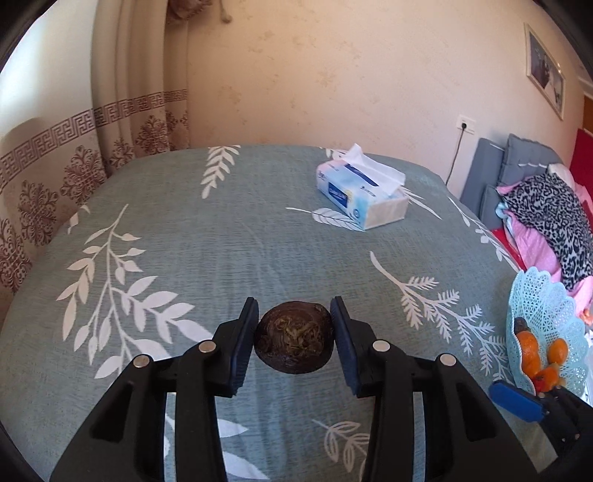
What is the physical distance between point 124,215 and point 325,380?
347 mm

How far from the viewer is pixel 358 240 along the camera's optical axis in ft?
0.93

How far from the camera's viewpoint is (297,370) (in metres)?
0.10

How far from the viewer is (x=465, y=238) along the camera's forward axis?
1.028 ft

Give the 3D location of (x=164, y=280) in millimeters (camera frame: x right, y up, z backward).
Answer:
(-136, -37, -211)

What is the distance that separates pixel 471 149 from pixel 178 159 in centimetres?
163.0

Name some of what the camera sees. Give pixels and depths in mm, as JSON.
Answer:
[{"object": "tissue pack", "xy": [361, 194], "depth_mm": 288}, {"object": "leaf-print cloth", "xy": [193, 237], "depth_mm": 262}]

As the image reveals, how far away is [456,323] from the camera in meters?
0.20

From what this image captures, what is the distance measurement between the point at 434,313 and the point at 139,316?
30.3 centimetres

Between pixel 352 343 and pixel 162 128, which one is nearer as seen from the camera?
pixel 352 343

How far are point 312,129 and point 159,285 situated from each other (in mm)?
997

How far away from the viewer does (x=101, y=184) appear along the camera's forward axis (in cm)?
33.8

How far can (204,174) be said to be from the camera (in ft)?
1.23

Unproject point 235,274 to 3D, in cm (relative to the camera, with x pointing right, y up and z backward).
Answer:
(-6.0, -3.0, -22.9)

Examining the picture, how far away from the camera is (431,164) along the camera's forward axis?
3.731 ft

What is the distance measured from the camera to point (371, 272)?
0.25 m

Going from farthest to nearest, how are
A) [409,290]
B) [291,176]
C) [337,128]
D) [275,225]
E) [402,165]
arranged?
[337,128]
[402,165]
[291,176]
[275,225]
[409,290]

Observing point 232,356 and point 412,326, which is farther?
point 412,326
